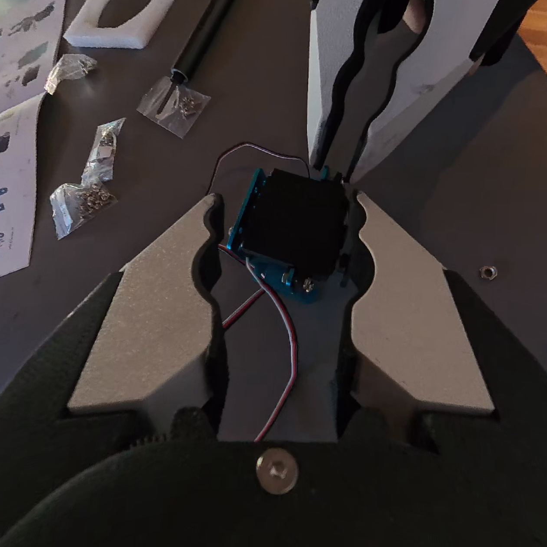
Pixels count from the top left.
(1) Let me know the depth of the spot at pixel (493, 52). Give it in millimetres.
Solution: 134
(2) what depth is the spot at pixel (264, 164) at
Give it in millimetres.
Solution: 236
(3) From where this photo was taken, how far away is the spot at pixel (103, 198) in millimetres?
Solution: 280
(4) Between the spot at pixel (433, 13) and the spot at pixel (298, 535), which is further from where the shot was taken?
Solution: spot at pixel (433, 13)
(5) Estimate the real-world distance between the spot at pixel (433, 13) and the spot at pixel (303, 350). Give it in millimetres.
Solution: 164
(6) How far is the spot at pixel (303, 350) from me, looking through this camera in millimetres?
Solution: 196
